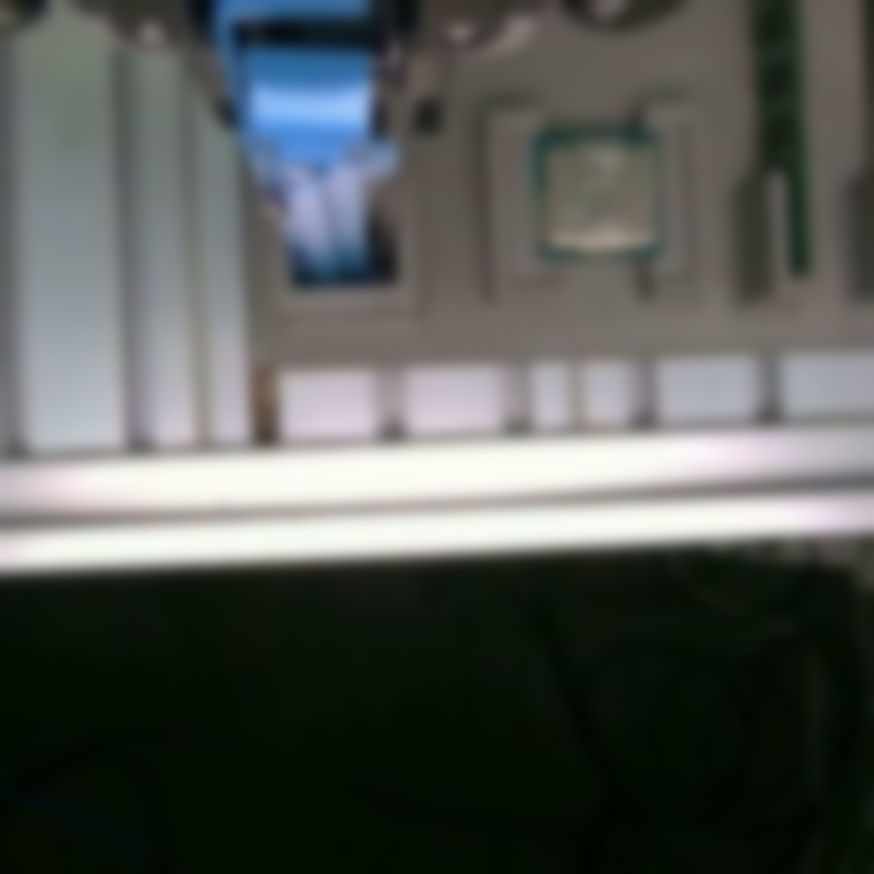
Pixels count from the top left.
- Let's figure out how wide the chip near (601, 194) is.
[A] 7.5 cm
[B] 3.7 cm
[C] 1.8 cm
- B
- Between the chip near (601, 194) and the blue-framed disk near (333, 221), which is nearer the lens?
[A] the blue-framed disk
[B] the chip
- A
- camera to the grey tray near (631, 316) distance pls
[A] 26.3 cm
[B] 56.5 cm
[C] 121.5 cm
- A
